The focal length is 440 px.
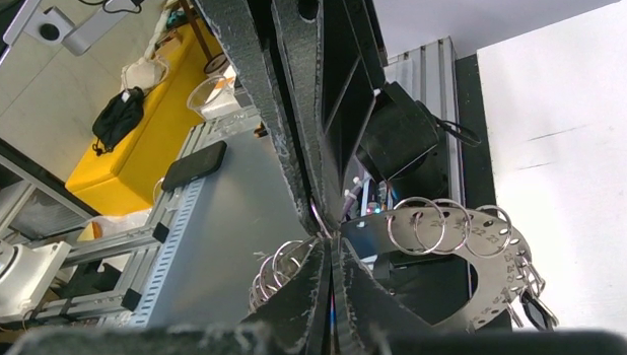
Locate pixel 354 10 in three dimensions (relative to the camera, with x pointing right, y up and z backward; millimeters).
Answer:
(18, 73, -193)

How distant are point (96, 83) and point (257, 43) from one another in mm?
2810

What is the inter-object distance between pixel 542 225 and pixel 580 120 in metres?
0.142

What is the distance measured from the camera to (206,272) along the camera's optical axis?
64.2 cm

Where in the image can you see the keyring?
(484, 251)

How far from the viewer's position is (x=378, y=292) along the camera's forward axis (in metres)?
0.095

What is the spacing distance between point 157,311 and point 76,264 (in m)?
0.329

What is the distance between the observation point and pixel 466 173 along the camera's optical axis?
0.505 m

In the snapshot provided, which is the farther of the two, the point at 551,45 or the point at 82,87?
the point at 82,87

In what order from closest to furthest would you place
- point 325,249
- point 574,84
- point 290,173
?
1. point 325,249
2. point 290,173
3. point 574,84

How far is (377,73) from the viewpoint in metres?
0.210

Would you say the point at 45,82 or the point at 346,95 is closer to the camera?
the point at 346,95

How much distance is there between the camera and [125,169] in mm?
2255

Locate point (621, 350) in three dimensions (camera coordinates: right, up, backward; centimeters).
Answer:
(2.3, -1.3, -3.1)

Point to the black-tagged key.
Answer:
(537, 311)

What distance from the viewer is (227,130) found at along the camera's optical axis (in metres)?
0.888

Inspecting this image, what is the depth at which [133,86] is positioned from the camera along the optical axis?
253.5 centimetres

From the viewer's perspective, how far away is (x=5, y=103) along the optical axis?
7.371 ft

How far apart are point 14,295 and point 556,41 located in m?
0.966
